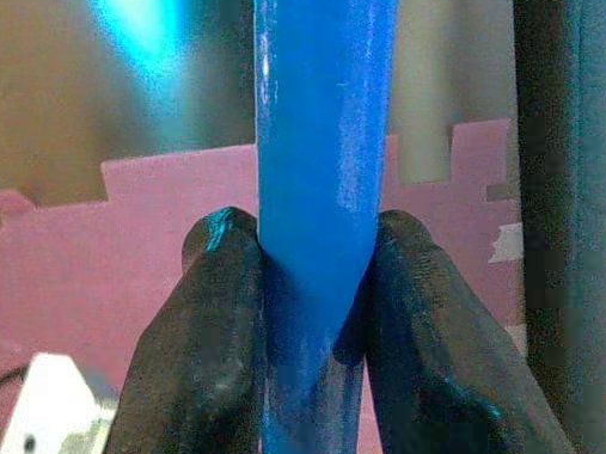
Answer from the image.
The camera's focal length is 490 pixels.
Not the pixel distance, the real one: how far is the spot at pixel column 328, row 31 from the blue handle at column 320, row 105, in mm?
approx. 10 millimeters
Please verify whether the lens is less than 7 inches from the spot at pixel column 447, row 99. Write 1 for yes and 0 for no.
0
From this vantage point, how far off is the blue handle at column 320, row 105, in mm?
approx. 70 millimeters
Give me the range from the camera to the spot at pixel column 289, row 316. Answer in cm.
approx. 8.2 centimeters
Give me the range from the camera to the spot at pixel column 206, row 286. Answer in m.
approx. 0.069 meters
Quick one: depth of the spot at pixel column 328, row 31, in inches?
approx. 2.6 inches
